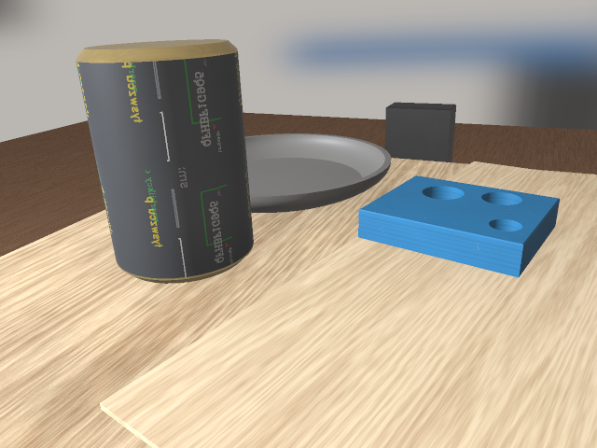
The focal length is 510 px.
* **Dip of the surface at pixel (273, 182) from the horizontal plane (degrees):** 0
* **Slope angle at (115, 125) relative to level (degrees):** 90
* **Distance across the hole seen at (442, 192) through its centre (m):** 0.024
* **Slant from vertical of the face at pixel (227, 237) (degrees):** 0
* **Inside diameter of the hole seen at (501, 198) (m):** 0.022
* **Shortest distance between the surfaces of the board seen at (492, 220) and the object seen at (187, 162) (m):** 0.059
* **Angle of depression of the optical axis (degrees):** 23
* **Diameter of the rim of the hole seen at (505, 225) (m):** 0.016
